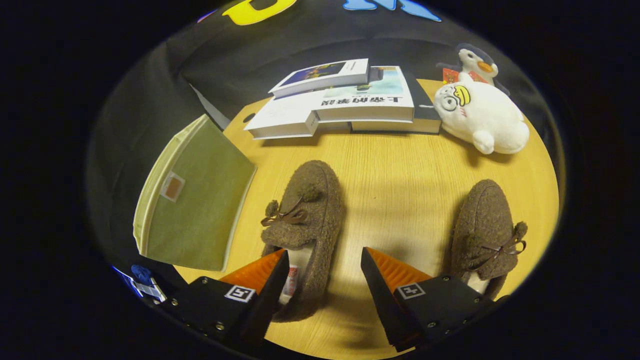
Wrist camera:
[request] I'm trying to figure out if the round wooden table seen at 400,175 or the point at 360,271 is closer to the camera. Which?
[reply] the point at 360,271
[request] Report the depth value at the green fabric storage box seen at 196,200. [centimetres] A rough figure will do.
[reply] 20 centimetres
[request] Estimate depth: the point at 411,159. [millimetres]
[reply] 227 millimetres
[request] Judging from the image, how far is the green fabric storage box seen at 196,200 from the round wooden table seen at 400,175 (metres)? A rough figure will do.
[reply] 0.31 metres
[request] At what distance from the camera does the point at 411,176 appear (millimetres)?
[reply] 213 millimetres
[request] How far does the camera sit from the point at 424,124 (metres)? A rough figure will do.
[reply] 0.22 metres
